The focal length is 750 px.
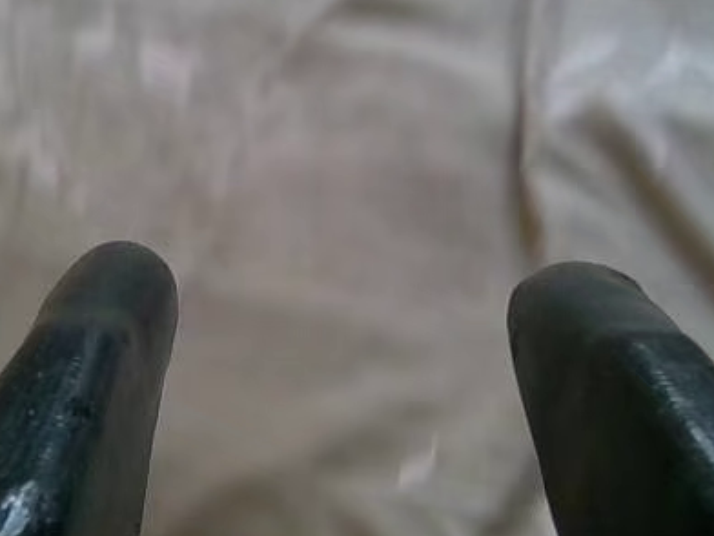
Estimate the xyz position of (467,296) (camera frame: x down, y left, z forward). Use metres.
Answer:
(0.013, -0.049, 0.339)

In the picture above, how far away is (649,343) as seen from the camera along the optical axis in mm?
75

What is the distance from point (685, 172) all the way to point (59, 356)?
0.359 m

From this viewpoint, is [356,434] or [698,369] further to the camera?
[356,434]

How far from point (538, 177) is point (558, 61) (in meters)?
0.072

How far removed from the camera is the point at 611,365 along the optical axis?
0.249 ft

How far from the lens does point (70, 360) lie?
0.217 ft

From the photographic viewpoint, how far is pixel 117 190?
13.37 inches

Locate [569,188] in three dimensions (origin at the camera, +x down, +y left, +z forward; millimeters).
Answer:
(-38, -101, 362)

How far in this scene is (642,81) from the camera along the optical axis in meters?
0.388

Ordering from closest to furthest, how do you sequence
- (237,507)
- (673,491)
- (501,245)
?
(673,491) < (237,507) < (501,245)

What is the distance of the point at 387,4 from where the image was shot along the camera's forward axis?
39.1cm

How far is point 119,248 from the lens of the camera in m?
0.099

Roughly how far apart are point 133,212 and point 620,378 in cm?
29.6

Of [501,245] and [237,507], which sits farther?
[501,245]

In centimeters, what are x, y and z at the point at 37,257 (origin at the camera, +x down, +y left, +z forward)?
(-0.4, 14.7, 32.3)

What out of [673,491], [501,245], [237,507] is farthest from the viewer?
[501,245]

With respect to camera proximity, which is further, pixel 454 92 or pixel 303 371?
pixel 454 92

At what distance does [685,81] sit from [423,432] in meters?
0.233

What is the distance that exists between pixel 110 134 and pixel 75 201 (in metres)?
0.039

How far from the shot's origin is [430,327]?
33.2 centimetres

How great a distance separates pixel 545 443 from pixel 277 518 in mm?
224

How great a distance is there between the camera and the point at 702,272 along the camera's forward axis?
35.7 cm
